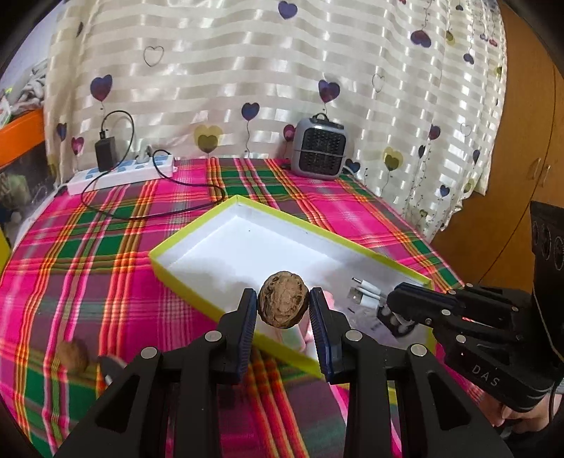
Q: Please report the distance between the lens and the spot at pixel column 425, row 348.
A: about 63 millimetres
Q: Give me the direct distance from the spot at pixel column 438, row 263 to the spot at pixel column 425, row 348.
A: about 322 millimetres
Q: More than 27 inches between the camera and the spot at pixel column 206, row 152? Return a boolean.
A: false
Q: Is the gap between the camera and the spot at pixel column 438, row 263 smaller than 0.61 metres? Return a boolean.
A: true
